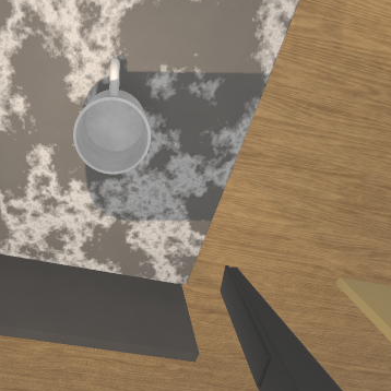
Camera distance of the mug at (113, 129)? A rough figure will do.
Approx. 39 centimeters

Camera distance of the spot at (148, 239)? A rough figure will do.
Approx. 48 centimeters

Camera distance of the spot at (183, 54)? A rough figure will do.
Approx. 38 centimeters

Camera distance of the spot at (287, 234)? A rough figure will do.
Approx. 174 centimeters

